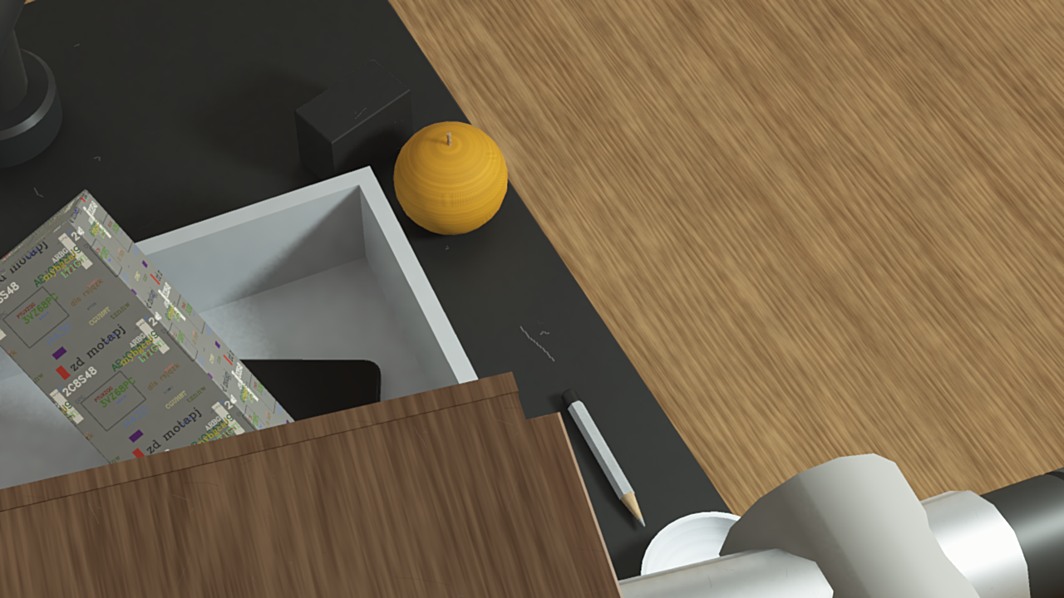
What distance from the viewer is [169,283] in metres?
1.314

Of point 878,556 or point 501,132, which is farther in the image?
point 501,132

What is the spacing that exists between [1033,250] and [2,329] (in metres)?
1.637

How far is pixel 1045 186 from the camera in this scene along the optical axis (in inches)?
106.10

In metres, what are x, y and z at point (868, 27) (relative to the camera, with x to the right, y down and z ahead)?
(0.409, -0.330, 2.841)

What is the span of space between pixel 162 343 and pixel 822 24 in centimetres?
172.5

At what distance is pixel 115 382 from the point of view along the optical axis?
125.4cm

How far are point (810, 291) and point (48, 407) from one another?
1351 millimetres

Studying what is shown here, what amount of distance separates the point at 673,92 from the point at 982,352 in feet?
1.635

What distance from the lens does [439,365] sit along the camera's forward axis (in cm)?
135.8

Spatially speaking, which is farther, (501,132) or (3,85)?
(501,132)

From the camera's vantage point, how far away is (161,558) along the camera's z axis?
0.642 m

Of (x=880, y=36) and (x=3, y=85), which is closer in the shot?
(x=3, y=85)

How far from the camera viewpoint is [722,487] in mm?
2454

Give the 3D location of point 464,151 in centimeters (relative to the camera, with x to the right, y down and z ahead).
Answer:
(-4.2, -9.1, 143.6)

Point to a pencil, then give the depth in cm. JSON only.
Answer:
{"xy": [601, 452], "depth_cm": 137.2}

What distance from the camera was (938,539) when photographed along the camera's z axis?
108.5 cm

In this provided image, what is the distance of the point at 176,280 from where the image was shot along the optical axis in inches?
55.32
